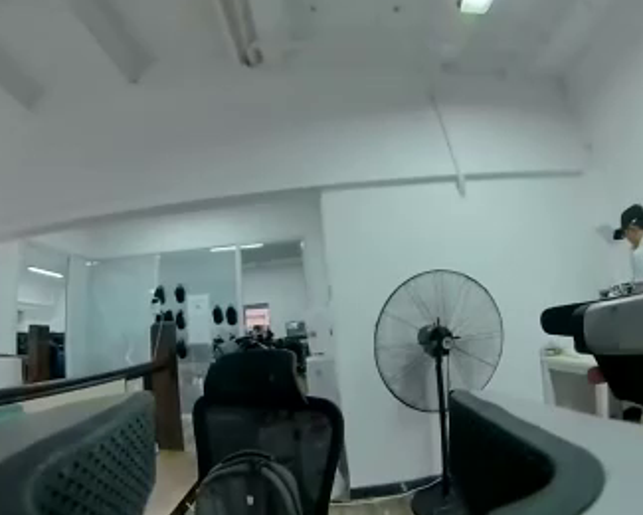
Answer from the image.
From the lens, the surface at x=115, y=329 is about 3.8 metres away.
The distance from the camera to the surface at x=483, y=48 comes out to 2.2 metres.
Along the camera's viewing axis, the surface at x=131, y=359 is 3.7 metres out.
